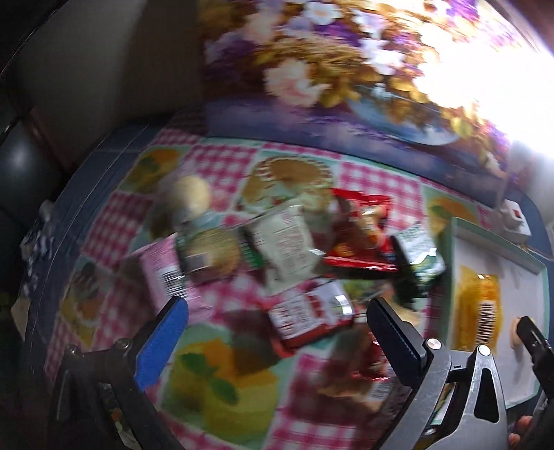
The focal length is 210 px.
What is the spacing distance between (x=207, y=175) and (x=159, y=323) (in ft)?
0.817

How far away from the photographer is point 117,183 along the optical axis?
1.018ft

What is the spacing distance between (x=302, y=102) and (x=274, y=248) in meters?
0.205

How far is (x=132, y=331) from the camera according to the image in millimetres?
188

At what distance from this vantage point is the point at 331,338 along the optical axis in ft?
0.581

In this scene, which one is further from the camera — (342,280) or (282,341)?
(342,280)

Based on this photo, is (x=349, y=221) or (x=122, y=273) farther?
(x=122, y=273)

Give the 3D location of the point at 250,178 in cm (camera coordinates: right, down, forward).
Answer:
(-3.4, -8.0, 27.6)

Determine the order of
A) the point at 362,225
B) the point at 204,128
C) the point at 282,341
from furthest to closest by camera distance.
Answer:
the point at 204,128, the point at 362,225, the point at 282,341

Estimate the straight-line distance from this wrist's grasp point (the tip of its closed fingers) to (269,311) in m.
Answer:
0.049

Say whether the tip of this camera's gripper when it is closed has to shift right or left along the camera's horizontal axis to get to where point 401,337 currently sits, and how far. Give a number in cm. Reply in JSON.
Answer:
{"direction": "right", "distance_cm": 5.2}

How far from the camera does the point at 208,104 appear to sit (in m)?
0.287

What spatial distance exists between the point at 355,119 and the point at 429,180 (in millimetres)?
147

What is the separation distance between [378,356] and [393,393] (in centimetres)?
5.4

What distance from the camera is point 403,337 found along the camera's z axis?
6.9cm

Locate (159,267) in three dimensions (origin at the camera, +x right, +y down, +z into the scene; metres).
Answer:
(-0.115, 0.029, 0.186)

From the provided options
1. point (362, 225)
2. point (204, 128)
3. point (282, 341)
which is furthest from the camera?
point (204, 128)

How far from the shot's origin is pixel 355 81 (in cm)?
20.4

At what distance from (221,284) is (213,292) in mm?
13

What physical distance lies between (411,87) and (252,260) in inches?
11.43

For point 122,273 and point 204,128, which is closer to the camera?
point 122,273

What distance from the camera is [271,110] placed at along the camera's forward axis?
27.2 cm

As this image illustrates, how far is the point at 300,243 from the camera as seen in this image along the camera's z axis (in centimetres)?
20.6

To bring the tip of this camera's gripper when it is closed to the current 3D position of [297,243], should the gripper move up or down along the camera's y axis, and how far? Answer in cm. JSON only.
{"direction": "up", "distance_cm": 2.9}

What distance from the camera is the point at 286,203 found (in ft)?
0.753

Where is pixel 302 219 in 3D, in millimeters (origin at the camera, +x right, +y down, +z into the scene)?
(27, -19, 219)

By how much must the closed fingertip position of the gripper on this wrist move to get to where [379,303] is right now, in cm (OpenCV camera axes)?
(5.1, -0.2, -3.7)
